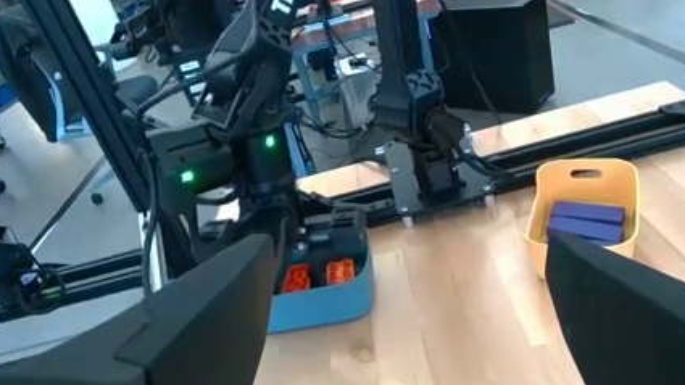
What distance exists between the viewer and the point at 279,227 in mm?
512

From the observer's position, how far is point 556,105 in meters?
2.538

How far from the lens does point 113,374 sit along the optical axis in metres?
0.057

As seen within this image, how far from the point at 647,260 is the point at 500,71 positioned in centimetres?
212.6

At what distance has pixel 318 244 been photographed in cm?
55.6

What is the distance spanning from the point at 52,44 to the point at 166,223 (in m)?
0.249

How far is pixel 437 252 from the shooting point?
603mm

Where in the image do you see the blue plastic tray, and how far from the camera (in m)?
[323,293], 0.528 m

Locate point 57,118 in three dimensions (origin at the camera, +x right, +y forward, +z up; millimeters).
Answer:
(-1503, 2792, 394)

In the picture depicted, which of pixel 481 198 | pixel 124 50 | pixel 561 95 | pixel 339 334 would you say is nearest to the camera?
pixel 339 334

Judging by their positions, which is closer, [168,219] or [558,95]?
[168,219]

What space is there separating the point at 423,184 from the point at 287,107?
23.9 cm

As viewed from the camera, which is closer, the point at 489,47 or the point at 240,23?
the point at 240,23

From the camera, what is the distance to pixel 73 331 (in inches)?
84.76

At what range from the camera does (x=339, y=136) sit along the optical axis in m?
2.474

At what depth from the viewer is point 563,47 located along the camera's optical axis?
3169 mm

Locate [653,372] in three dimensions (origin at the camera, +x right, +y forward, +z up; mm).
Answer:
(45, 73, -26)

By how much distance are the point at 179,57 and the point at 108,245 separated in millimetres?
1124
